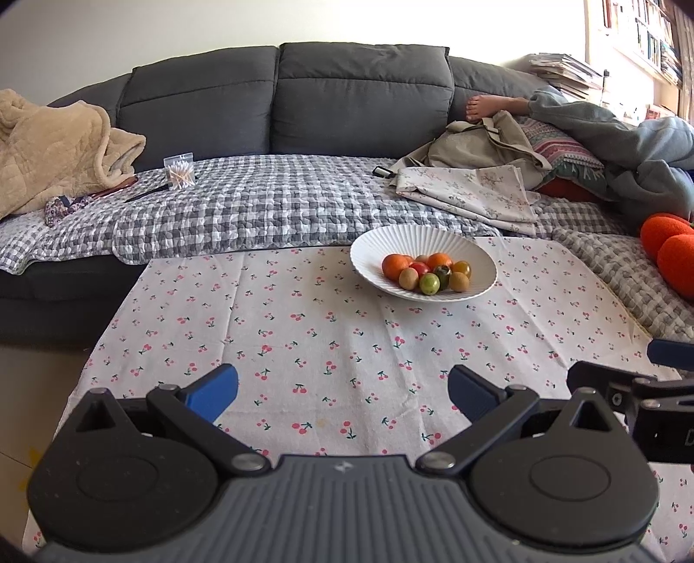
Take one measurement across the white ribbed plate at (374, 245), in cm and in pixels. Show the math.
Real span ≈ 21.5 cm
Opposite edges: (350, 252), (496, 275)
Apparent span = √((496 - 350)² + (275 - 252)²) = 148 px
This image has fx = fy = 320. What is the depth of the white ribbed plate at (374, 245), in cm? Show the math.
Depth = focal length × real span / apparent span = 320 × 21.5 / 148 = 46.5 cm
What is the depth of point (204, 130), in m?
0.90
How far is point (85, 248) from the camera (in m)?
0.51
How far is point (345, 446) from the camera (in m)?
0.27
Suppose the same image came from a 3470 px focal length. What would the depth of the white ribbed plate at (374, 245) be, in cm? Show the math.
Depth = focal length × real span / apparent span = 3470 × 21.5 / 148 = 504.1 cm
